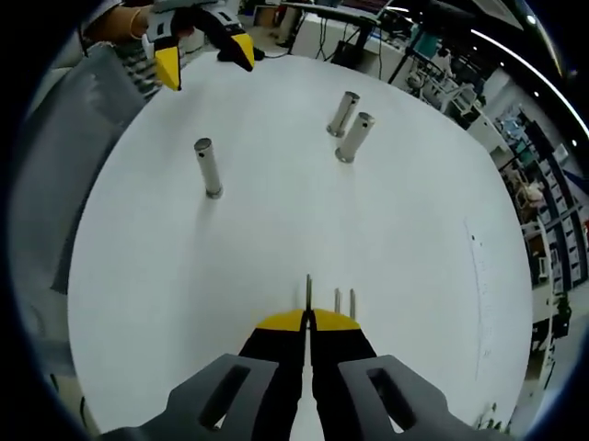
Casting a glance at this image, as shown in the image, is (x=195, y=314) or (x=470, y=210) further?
(x=470, y=210)

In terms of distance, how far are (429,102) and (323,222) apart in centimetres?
217.0

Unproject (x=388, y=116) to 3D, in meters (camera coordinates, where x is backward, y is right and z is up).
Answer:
(-0.321, 0.170, 0.218)

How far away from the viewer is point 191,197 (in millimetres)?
164

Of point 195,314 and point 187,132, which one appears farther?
point 187,132

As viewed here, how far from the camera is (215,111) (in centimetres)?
21.8

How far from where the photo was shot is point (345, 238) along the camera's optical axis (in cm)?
18.6

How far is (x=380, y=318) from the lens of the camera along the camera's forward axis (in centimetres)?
16.1

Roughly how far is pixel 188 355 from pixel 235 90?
352 millimetres

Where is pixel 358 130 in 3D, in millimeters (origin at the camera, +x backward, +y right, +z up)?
(-185, 58, 101)

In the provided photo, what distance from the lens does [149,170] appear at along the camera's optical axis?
162mm

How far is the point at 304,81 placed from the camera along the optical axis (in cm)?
30.3

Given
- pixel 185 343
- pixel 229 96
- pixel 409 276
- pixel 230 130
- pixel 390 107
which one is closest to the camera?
pixel 185 343

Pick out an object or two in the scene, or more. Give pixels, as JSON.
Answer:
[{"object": "cotter pin", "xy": [308, 290]}]

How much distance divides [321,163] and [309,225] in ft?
0.27

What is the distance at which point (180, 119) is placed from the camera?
200 mm

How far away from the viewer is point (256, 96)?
0.25 metres

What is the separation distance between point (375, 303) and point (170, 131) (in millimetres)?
311
